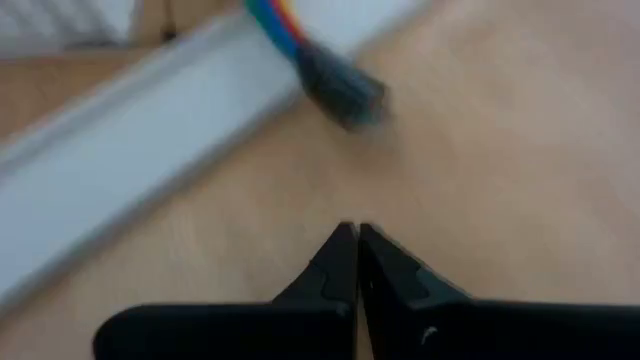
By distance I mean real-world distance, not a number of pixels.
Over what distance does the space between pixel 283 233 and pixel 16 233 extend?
3.97 inches

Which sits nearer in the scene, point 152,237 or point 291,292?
point 291,292

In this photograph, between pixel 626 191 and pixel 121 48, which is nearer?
pixel 626 191

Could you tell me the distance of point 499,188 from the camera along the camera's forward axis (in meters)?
0.130

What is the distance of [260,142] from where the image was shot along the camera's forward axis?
13.9cm

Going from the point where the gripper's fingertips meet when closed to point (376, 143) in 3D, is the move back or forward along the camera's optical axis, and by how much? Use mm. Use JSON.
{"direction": "forward", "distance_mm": 30}

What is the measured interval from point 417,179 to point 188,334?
4.37 inches

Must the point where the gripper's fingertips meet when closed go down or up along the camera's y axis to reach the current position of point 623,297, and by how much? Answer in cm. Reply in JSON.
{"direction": "down", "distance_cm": 2.2}

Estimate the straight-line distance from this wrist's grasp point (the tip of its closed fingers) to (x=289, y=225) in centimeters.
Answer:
2.7

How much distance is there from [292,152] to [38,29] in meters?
0.128

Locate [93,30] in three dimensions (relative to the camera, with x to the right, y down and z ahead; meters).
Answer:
(-0.104, -0.068, 0.147)

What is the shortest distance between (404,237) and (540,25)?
0.142 metres

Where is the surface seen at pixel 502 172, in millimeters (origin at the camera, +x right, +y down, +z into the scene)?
(74, -3, 133)

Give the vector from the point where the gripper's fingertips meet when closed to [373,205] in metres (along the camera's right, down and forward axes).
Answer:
(0.010, -0.009, 0.018)

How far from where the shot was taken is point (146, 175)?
0.131 metres

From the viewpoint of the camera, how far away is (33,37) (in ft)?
0.486

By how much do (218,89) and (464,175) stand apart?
0.372 feet

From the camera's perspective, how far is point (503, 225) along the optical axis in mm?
123

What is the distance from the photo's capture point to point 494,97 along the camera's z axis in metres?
0.149

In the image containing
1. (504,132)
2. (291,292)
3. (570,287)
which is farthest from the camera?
(504,132)

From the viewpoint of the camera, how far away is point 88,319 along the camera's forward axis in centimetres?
11.0

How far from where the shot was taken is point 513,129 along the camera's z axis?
142 mm

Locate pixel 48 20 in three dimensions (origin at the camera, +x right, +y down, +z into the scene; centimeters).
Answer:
(-11.9, -6.9, 14.0)

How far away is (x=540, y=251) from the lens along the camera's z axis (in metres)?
0.119

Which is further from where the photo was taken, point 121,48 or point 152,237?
point 121,48

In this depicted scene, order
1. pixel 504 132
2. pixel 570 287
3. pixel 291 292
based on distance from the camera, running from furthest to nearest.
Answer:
pixel 504 132 > pixel 570 287 > pixel 291 292

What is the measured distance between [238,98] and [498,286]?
12.8cm
